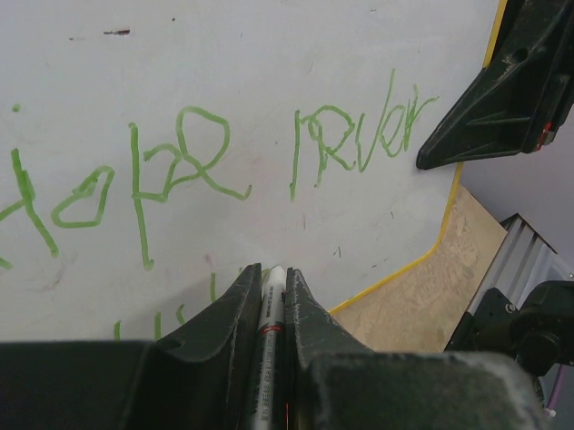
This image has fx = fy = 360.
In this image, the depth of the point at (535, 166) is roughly 0.574 metres.
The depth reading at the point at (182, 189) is 0.140 metres.
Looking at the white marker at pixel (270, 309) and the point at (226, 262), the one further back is the point at (226, 262).
